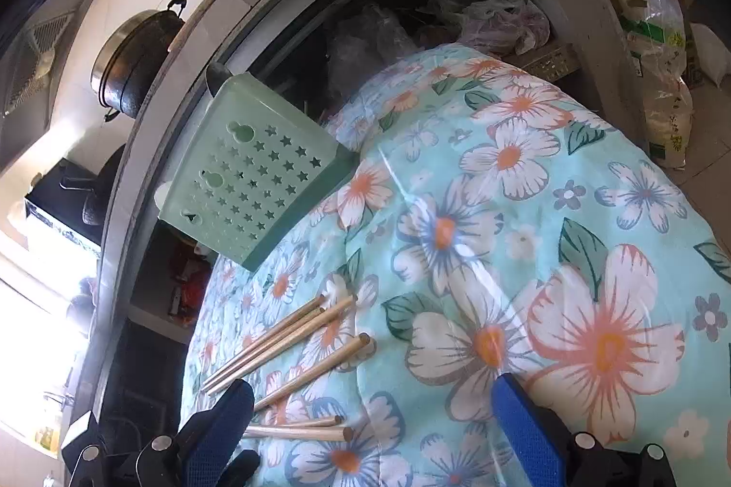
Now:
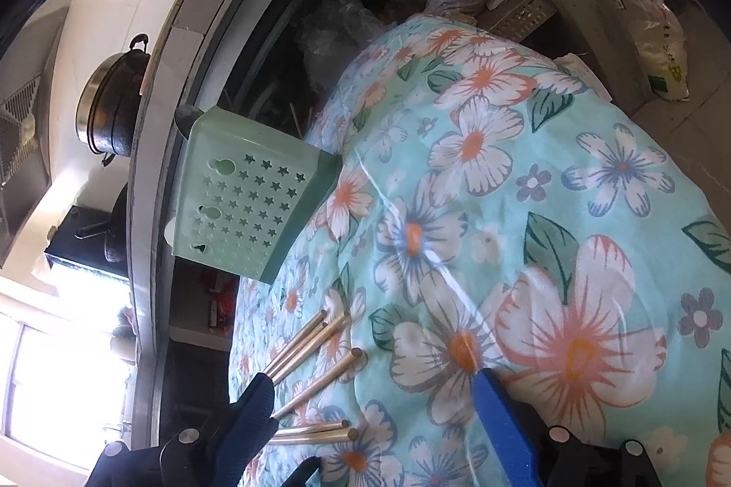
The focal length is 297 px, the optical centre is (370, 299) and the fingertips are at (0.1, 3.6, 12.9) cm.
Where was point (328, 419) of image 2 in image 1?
[317, 414]
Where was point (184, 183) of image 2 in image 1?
[194, 142]
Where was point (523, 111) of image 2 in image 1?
[560, 136]
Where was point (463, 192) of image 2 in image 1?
[499, 195]
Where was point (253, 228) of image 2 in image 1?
[252, 206]
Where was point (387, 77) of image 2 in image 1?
[420, 88]
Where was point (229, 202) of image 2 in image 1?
[235, 172]
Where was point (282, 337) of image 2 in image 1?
[262, 324]
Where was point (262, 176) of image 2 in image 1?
[278, 152]
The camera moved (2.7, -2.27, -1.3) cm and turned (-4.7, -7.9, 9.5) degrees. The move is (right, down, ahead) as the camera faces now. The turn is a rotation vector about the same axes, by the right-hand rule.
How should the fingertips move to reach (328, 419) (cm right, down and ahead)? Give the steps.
Same point in image 1: (317, 414)
Lens distortion: small
Corrected for the turn = (317, 414) rotated by (4.7, 7.9, -9.5) degrees = (376, 389)
Parallax in x = 376 − 328 = 48 px
Pixels from centre = 376 − 370 = 6 px
Depth = (focal length × move right − pixels from centre × move ahead) ÷ parallax = (297 × 2.7 − 6 × (-1.3)) ÷ 48 = (801.9 − (-7.8)) ÷ 48 = 809.7 ÷ 48 = 16.9 cm
Right of the camera ≈ -2.5 cm
Down from the camera ≈ 7.4 cm
From the fingertips = (right, down, depth) − fingertips = (-2.5, 7.4, 16.9) − (0.1, 3.6, 12.9) = (-2.6, 3.8, 4.0) cm
Between the fingers? no
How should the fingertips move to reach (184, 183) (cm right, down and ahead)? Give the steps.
Same point in image 1: (194, 142)
Lens distortion: too large to triangulate
Depth by eye ≈ 22.9 cm
Right of the camera ≈ -18.0 cm
Down from the camera ≈ -11.2 cm
From the fingertips = (right, down, depth) − fingertips = (-18.0, -11.2, 22.9) − (0.1, 3.6, 12.9) = (-18.1, -14.8, 10.0) cm
Between the fingers? no
